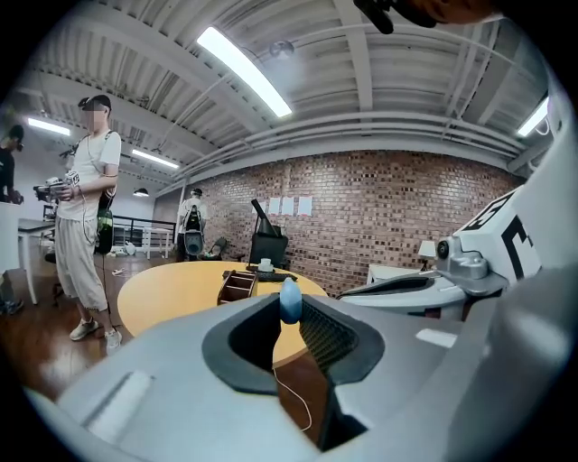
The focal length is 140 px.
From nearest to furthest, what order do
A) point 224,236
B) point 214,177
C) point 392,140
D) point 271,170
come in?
point 392,140 < point 271,170 < point 224,236 < point 214,177

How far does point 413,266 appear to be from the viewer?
1327mm

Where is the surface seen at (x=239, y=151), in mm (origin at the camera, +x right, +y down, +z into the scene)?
(-981, -1569, 2434)

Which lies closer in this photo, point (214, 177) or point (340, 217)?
point (340, 217)

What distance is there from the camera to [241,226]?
8.519 feet

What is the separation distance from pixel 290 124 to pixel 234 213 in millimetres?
1953

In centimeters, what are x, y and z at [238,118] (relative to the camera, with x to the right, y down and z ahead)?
(-74.7, -166.3, 164.7)

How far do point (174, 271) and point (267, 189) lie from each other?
6.627ft

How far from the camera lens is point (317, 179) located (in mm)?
1996

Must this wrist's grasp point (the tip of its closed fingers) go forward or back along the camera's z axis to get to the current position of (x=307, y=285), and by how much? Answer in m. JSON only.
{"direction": "forward", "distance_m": 0.653}

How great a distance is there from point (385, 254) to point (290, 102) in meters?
2.531

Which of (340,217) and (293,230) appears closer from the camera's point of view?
(340,217)

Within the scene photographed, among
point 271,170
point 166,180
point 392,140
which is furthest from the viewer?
point 166,180

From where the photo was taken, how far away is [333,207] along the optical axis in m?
1.857

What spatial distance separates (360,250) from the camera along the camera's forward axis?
5.412 feet

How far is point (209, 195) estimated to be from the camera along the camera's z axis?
3.234 metres

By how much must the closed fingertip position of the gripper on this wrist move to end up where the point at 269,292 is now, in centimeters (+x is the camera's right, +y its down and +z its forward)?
(-9.9, 25.3, 50.3)

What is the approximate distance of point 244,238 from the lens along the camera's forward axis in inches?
99.82

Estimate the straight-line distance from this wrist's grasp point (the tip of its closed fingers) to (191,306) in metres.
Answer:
0.487

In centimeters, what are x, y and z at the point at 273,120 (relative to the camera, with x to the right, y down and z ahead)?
(-27.3, -193.0, 203.0)

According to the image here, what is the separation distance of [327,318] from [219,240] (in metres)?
3.055

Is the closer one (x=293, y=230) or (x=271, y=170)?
(x=293, y=230)

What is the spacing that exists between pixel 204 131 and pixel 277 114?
2.043 metres

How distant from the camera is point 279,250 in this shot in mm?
1824

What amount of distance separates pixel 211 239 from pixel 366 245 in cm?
316.8

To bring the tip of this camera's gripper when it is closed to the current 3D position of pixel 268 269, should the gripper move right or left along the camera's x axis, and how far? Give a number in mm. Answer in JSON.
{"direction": "left", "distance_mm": 151}

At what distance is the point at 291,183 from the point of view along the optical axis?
218.9cm
